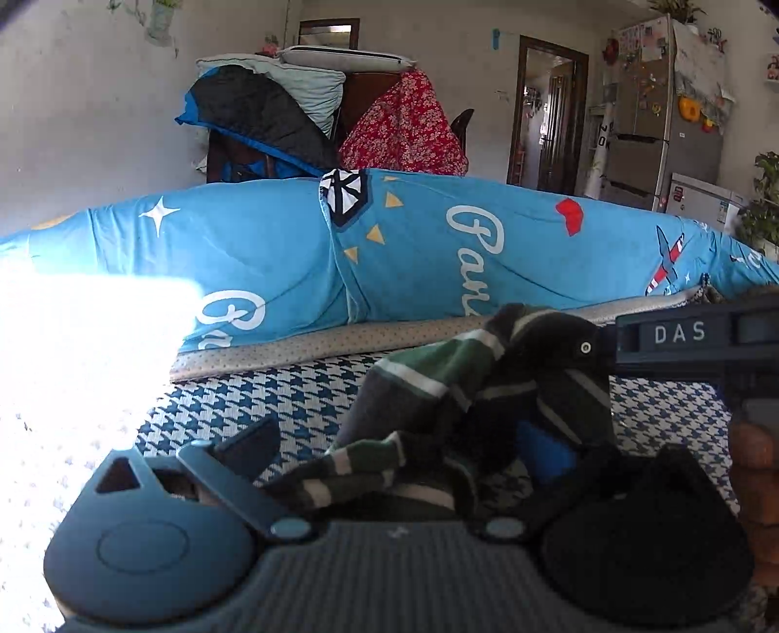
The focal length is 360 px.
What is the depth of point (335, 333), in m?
0.38
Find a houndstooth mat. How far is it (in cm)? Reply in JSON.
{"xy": [273, 404], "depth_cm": 30.4}
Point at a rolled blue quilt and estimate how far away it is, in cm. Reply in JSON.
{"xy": [414, 244], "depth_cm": 39.8}
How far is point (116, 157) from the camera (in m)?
0.75
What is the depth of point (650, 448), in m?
0.28
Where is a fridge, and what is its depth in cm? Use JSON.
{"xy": [662, 122], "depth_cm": 142.6}
